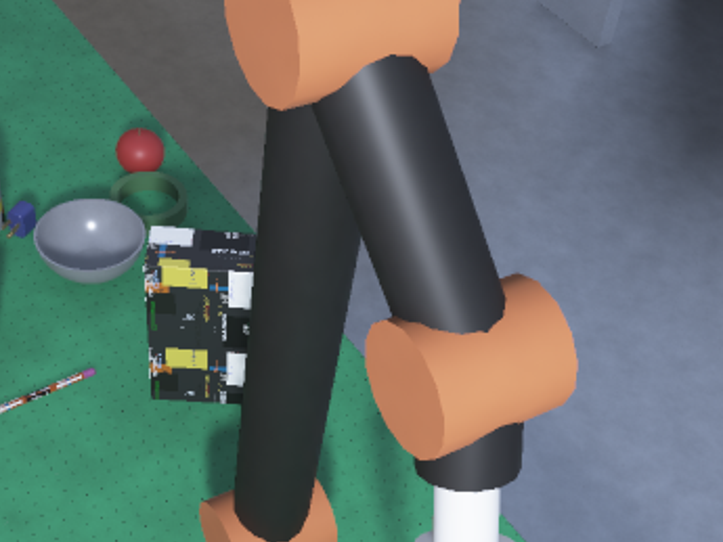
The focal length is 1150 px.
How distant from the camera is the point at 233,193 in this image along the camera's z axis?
9.464 feet

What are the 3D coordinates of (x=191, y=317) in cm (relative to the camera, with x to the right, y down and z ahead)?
(-17.4, 4.8, 118.9)

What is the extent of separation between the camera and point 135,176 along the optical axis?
1512 mm

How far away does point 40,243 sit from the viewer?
139.0 centimetres

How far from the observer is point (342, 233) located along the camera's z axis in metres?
0.72

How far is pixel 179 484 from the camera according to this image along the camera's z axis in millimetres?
1203

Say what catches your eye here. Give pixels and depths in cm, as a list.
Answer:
- bowl (89, 239): 144.4 cm
- box (198, 312): 118.5 cm

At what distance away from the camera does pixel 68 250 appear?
4.687 feet

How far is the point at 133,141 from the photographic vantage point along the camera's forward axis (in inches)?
59.60

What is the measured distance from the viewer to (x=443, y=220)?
0.64m

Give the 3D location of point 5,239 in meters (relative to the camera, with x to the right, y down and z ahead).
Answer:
(-0.437, -0.037, 1.440)

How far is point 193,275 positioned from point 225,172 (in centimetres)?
181.8
